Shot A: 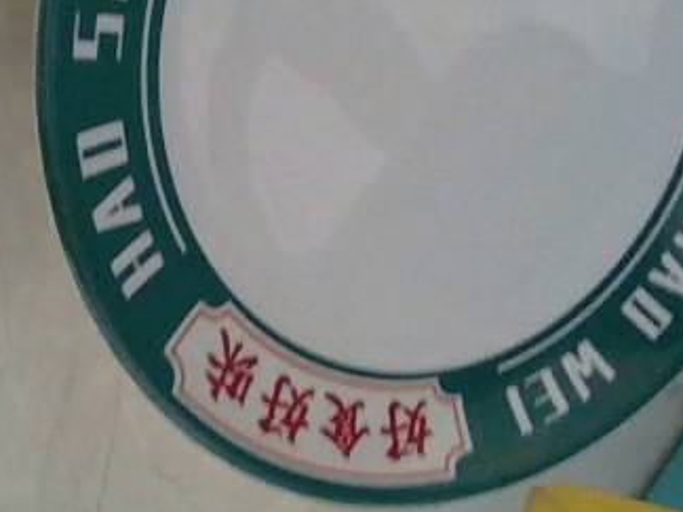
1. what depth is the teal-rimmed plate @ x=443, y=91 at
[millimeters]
Approximately 179 mm.
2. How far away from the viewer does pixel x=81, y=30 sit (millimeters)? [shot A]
Approximately 126 mm.
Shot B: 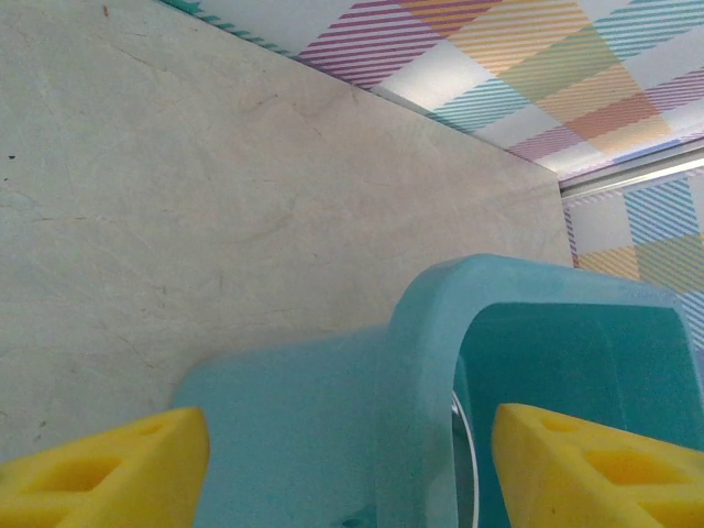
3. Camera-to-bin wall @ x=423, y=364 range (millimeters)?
Close to 94 mm.
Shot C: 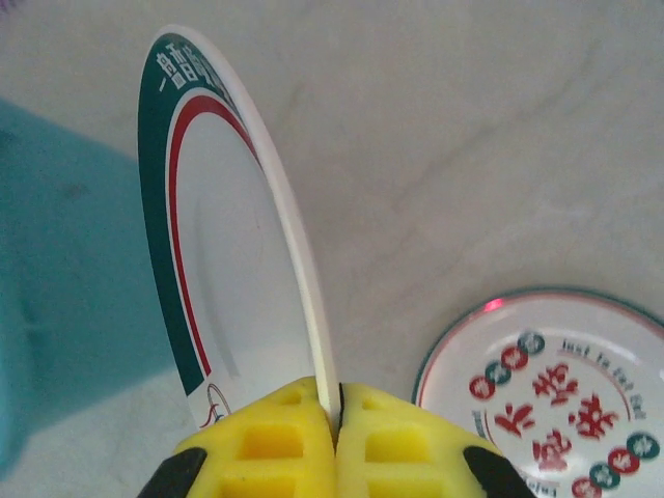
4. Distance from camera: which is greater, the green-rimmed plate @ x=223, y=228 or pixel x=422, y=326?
Farther: pixel x=422, y=326
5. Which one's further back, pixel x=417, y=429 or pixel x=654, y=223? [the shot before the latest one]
Looks like pixel x=654, y=223.
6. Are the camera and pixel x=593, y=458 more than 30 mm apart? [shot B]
yes
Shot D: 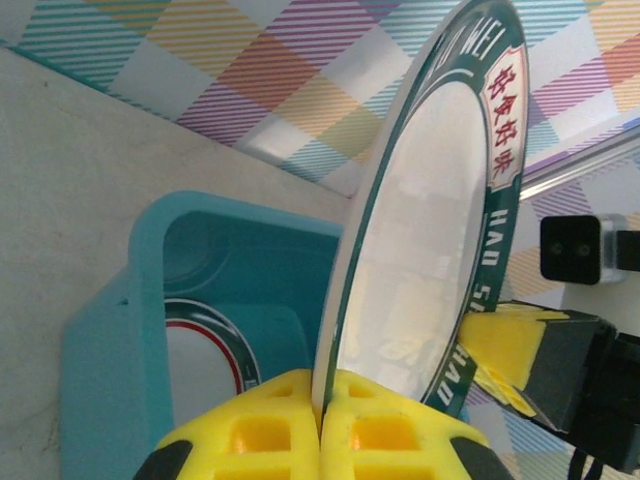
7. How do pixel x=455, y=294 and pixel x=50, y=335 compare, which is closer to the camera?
Pixel x=455, y=294 is nearer the lens.
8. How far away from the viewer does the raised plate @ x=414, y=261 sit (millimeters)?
It's about 162 mm away.
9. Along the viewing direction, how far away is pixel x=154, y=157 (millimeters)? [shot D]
I'd estimate 466 mm.
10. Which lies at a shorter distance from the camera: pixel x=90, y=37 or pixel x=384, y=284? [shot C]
Pixel x=384, y=284 sits closer.
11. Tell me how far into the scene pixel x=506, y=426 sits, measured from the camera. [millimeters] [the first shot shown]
That's 199 mm.
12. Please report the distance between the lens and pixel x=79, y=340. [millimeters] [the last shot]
Maybe 287 mm.
